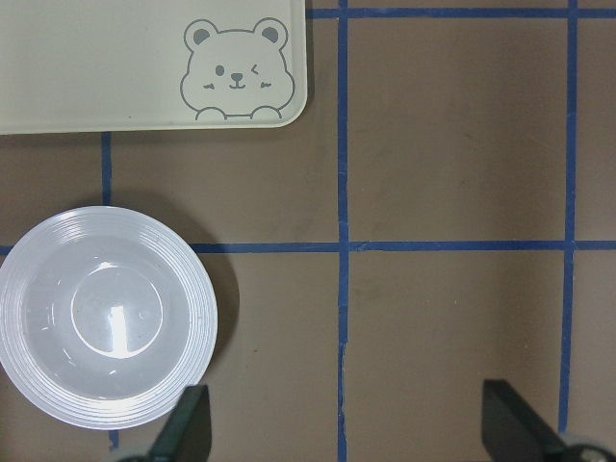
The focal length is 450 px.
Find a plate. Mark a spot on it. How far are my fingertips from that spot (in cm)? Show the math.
Where the fingertips would meet: at (342, 392), depth ≈ 16.0 cm
Plate: at (108, 302), depth ≈ 46.9 cm
Ahead = object depth − fingertip depth = 46.9 − 16.0 = 30.9 cm
Right of the fingertips ≈ -22.3 cm
Down from the fingertips ≈ 1.7 cm
Distance = √(ahead² + right² + down²) = √(30.9² + (-22.3)² + 1.7²) = 38.1 cm
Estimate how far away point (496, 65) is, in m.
0.46
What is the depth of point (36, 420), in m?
0.48
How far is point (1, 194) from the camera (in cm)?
46.5
